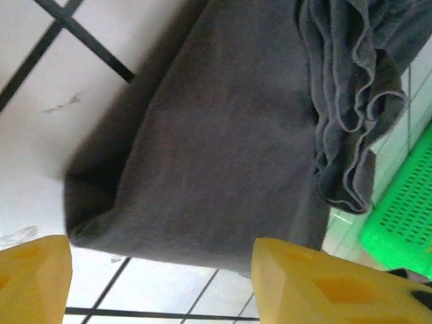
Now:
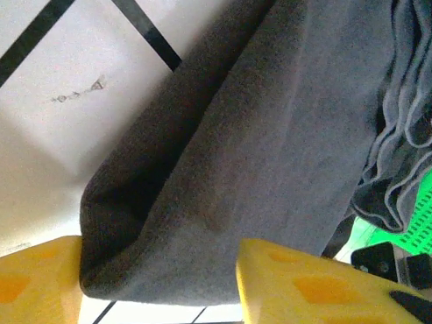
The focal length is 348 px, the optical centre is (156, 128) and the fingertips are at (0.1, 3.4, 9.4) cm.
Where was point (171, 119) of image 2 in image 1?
[127, 116]
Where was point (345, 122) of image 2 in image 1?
[283, 114]
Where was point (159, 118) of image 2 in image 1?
[119, 116]
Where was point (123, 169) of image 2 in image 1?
[95, 154]
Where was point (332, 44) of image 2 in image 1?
[250, 52]
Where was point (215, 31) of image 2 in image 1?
[158, 53]
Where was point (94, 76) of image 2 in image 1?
[71, 93]
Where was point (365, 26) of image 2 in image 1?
[276, 37]
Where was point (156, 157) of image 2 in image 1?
[119, 143]
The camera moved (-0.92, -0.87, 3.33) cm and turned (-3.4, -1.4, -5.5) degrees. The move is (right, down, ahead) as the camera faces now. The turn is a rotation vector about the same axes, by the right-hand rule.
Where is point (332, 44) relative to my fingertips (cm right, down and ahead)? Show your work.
In image 1: (250, 52)
Lens distortion: small
Without the rotation = (250, 52) rotated by (3.4, 1.4, 5.5) degrees = (269, 39)
Parallax in x = 269 - 332 = -63 px
Pixels from centre = 269 - 156 = 113 px
Depth = (focal length * move right - pixels from centre * move ahead) / parallax = (348 * (-0.92) - 113 * 3.33) / (-63) = (-320.16 - 376.29) / (-63) = -696.45 / (-63) = 11.1 cm
Right of the camera = (x - centre x) * depth / focal length = (332 - 156) * 11.1 / 348 = 5.6 cm
Down from the camera = (y - centre y) * depth / focal length = (44 - 128) * 11.1 / 348 = -2.7 cm
From the fingertips = (right, down, depth) - fingertips = (5.6, -2.7, 11.1) - (0.1, 3.4, 9.4) = (5.5, -6.1, 1.7) cm
Between the fingers? no
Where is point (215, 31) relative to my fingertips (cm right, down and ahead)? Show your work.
In image 1: (158, 53)
Lens distortion: small
Without the rotation = (158, 53) rotated by (3.4, 1.4, 5.5) degrees = (175, 32)
Parallax in x = 175 - 215 = -40 px
Pixels from centre = 175 - 156 = 19 px
Depth = (focal length * move right - pixels from centre * move ahead) / parallax = (348 * (-0.92) - 19 * 3.33) / (-40) = (-320.16 - 63.27) / (-40) = -383.43 / (-40) = 9.6 cm
Right of the camera = (x - centre x) * depth / focal length = (215 - 156) * 9.6 / 348 = 1.6 cm
Down from the camera = (y - centre y) * depth / focal length = (31 - 128) * 9.6 / 348 = -2.7 cm
From the fingertips = (right, down, depth) - fingertips = (1.6, -2.7, 9.6) - (0.1, 3.4, 9.4) = (1.5, -6.1, 0.2) cm
Between the fingers? no
